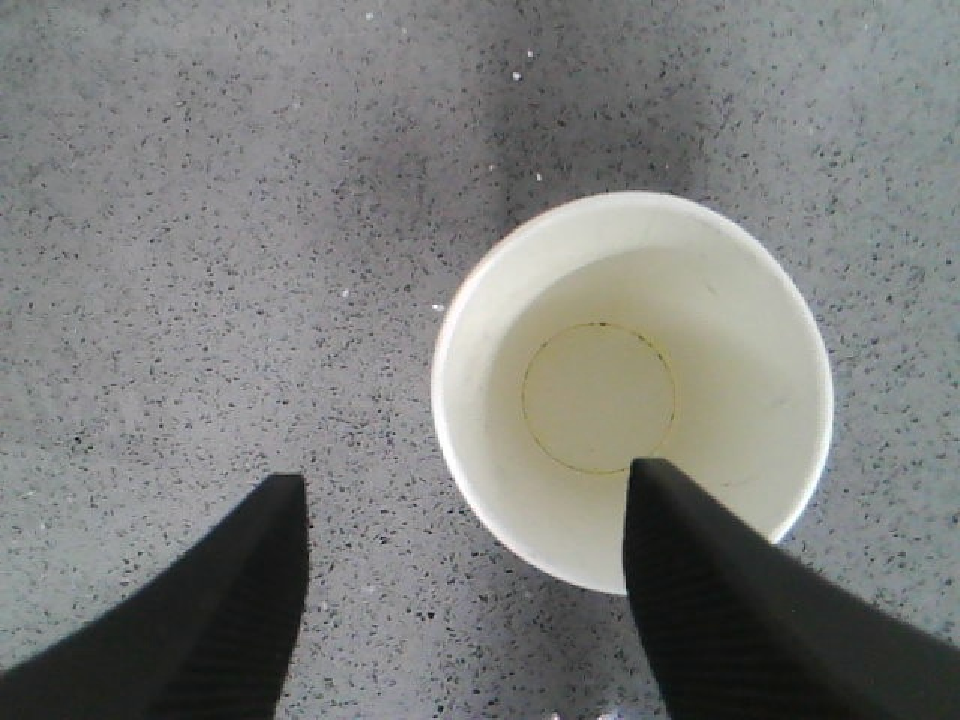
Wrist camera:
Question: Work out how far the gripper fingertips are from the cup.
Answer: about 0.185 m

